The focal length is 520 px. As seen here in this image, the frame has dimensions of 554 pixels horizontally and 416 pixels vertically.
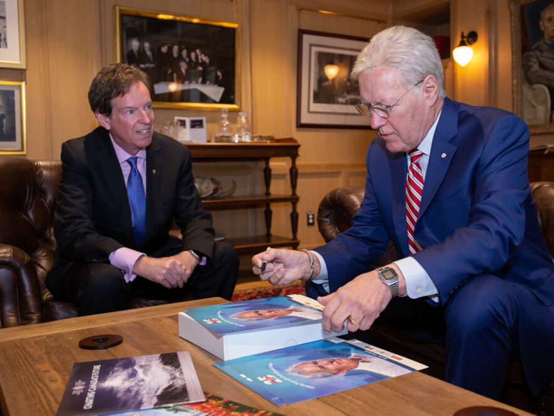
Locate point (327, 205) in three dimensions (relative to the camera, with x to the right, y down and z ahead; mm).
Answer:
(269, -13, 2752)

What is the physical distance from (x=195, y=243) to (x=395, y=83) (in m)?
1.19

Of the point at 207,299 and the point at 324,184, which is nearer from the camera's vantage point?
the point at 207,299

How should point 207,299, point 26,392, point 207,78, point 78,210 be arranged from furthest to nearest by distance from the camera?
point 207,78 → point 78,210 → point 207,299 → point 26,392

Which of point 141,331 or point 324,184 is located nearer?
point 141,331

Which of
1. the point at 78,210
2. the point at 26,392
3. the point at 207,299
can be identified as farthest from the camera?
the point at 78,210

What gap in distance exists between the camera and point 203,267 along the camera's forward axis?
92.3 inches

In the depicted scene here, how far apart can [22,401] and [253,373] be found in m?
0.40

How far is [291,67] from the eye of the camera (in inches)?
217

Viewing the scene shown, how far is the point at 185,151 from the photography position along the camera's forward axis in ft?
8.45

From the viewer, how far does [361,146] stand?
19.8 ft

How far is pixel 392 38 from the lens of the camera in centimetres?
147

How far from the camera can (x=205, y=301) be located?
1.68 m

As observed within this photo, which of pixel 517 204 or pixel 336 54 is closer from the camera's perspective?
pixel 517 204

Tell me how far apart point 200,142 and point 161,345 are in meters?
3.31

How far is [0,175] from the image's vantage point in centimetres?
241

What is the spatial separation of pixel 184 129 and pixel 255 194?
3.86 ft

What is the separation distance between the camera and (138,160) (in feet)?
7.98

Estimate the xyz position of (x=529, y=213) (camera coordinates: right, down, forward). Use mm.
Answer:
(721, 16, 1458)

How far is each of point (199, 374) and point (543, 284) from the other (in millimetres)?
970

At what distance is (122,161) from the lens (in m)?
2.41

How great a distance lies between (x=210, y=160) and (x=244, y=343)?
12.9 feet

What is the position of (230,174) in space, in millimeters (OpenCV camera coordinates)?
(-461, -337, 5131)
